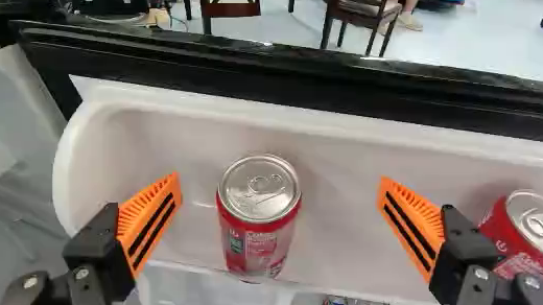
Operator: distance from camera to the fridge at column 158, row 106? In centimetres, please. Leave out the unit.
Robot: 15.9
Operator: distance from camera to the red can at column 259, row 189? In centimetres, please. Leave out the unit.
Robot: 16.1
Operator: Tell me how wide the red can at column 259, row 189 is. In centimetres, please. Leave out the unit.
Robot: 4.7
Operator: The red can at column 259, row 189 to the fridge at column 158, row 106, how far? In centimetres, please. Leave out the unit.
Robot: 8.4
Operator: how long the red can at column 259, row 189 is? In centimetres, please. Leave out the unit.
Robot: 9.2
